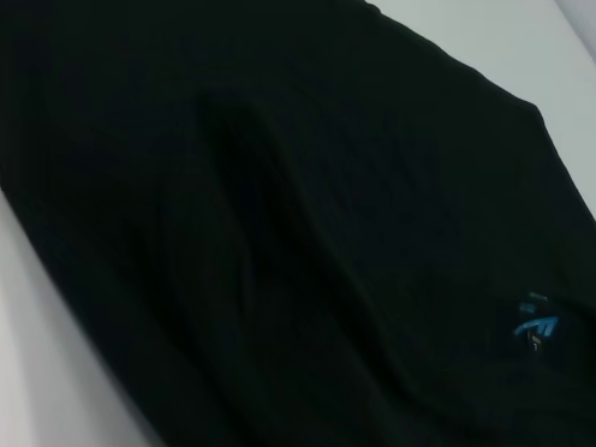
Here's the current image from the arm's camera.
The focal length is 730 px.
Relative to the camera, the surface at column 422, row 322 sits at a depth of 339 mm.
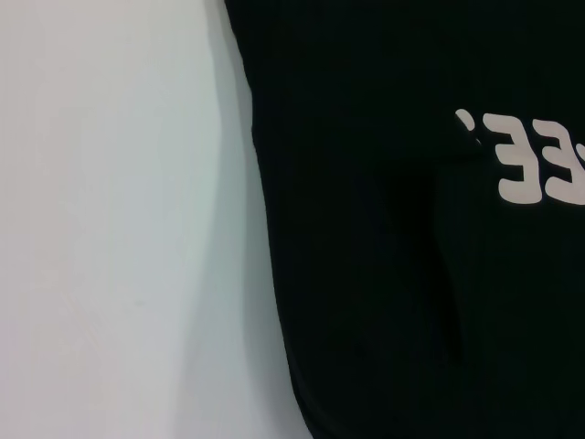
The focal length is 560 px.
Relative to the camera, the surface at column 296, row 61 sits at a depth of 256 mm.
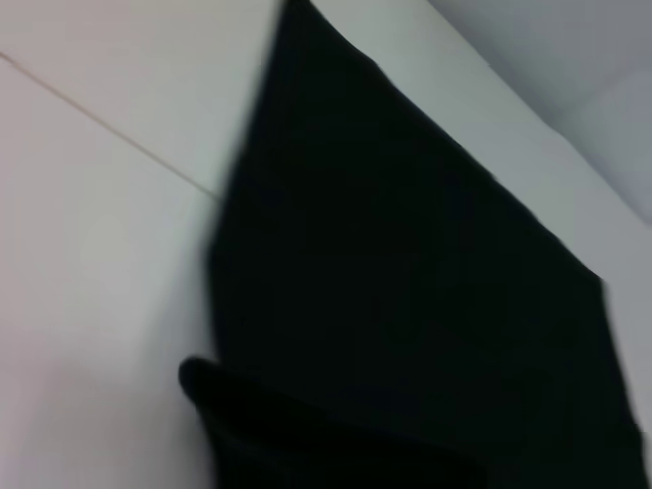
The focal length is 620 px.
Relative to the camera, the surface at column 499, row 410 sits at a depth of 453 mm.
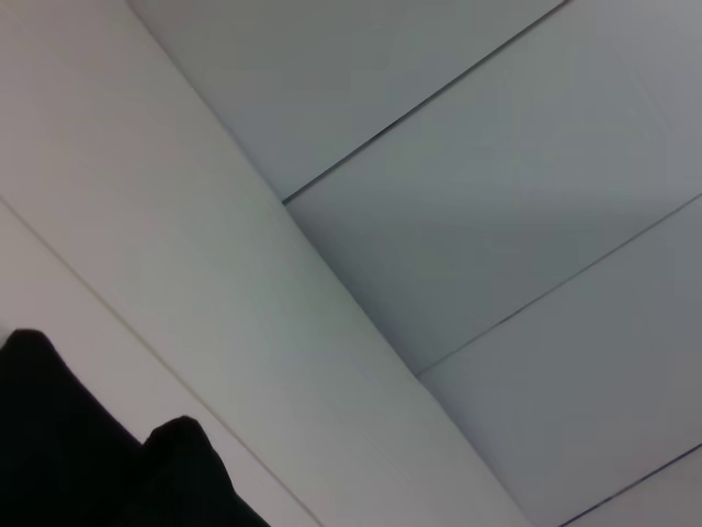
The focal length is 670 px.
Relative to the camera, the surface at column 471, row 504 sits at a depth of 806 mm.
